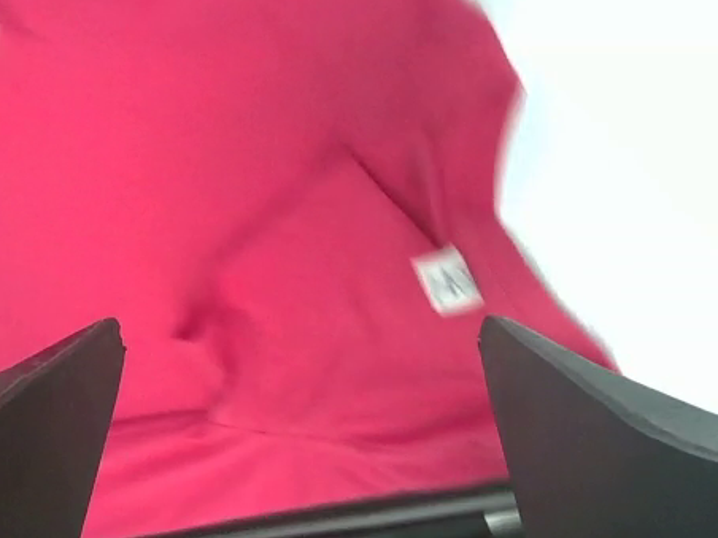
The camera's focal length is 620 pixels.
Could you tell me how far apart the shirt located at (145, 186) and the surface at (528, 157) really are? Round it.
21cm
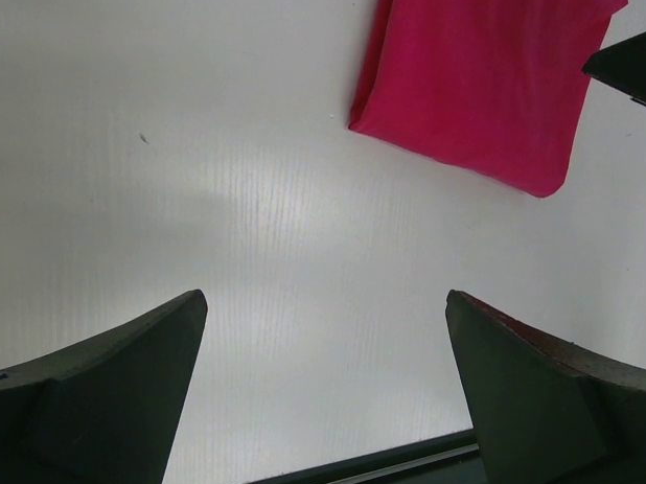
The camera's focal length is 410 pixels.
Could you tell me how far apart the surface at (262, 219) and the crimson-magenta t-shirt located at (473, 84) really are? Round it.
20cm
